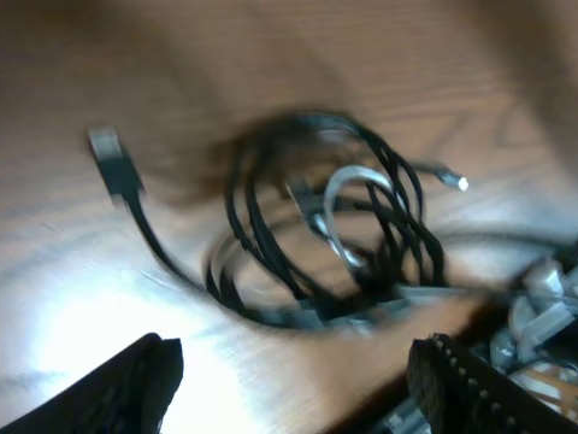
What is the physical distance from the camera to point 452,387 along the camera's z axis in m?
0.079

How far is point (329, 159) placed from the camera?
0.877 feet

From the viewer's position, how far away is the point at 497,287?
0.407 meters

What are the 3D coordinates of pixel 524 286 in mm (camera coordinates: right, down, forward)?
(269, 79, 437)

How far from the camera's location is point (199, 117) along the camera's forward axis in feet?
0.710

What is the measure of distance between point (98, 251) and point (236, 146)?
0.093 meters

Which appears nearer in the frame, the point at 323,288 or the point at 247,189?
the point at 247,189

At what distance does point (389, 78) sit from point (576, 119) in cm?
31.9

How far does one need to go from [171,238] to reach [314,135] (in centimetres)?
11.3

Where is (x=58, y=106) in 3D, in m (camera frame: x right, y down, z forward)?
(-0.106, -0.051, 0.181)

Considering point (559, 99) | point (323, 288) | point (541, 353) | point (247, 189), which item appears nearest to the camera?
point (247, 189)

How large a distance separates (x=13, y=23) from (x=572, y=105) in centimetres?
53.4

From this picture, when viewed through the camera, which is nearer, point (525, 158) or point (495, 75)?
point (495, 75)

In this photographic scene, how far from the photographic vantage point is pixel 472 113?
34.7cm

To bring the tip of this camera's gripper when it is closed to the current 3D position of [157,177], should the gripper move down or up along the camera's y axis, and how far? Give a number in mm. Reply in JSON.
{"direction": "up", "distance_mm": 55}

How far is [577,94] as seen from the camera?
1.482 feet

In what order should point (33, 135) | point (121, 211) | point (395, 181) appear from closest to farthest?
point (33, 135) < point (121, 211) < point (395, 181)

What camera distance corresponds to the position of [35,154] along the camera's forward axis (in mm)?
178

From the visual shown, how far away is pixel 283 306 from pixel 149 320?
0.086 m

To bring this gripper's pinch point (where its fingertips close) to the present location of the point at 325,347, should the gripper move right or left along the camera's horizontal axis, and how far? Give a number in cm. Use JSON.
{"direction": "right", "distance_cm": 2.6}

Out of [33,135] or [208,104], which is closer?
[33,135]

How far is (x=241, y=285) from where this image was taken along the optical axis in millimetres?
243

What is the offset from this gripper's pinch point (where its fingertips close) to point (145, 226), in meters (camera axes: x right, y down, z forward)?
(-0.077, -0.029, 0.113)

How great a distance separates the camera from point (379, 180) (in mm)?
290

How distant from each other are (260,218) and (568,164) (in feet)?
1.386

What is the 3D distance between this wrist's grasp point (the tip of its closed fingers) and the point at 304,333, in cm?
18.6

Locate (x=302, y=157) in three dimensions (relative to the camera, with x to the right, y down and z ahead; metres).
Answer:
(0.009, -0.039, 0.256)
